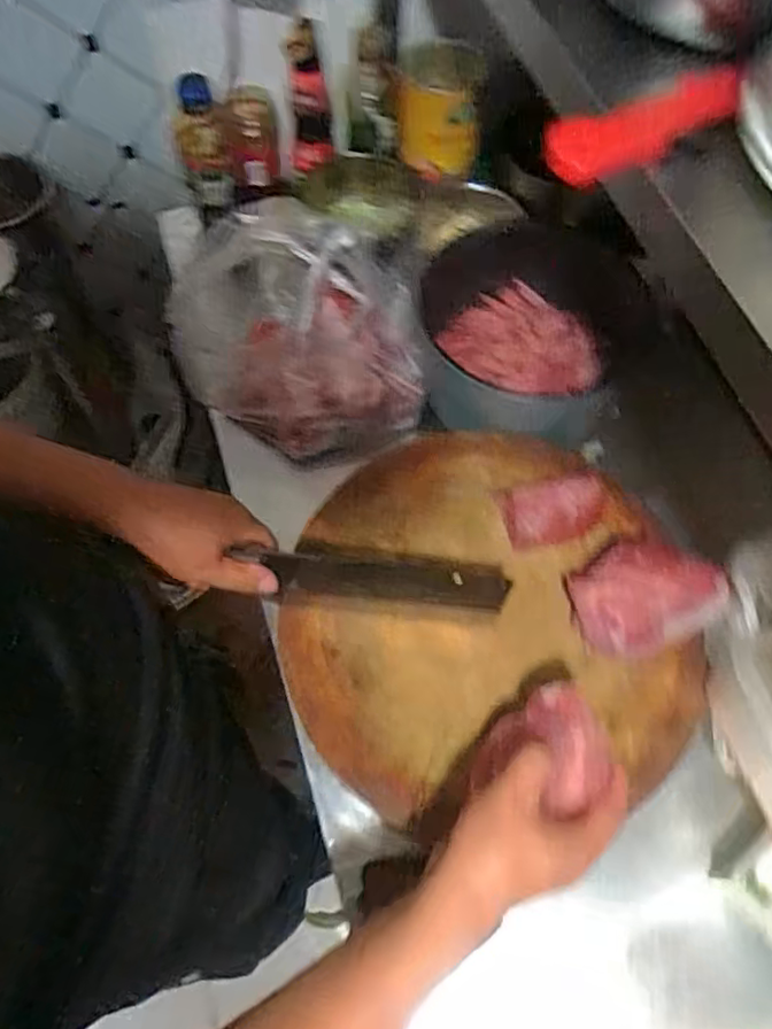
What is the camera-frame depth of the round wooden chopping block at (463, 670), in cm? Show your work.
Edge pixels: (277, 644), (703, 644)
Actual size parallel to the image plane ≈ 38.4 cm
Size in pixels = 703 - 277 = 426 px
Focal length ≈ 690 px
Distance from the camera = focal length × actual size / size in pixels = 690 × 38.4 / 426 = 62.2 cm
